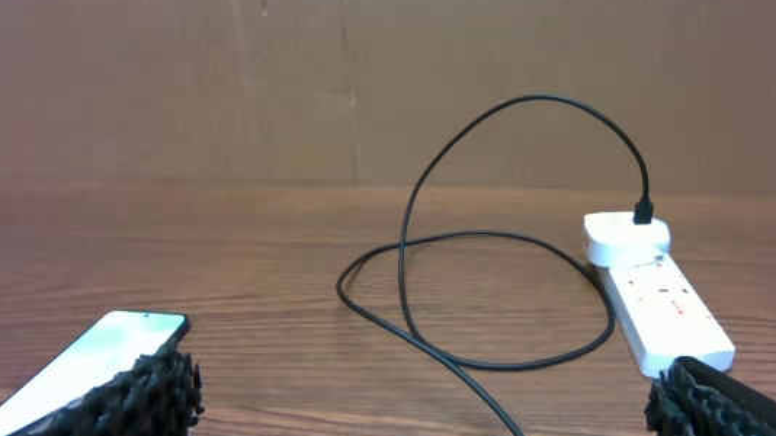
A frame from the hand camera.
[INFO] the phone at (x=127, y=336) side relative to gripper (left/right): Left.
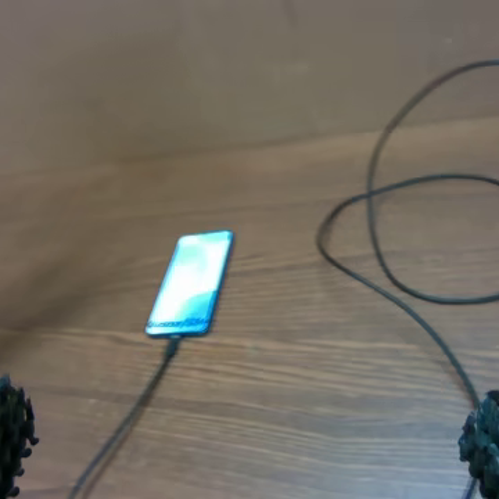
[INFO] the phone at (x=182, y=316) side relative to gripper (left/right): Left.
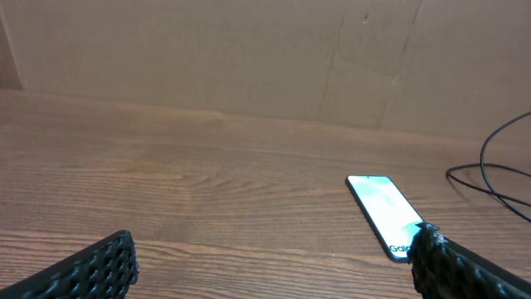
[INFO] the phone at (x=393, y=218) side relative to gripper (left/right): Right.
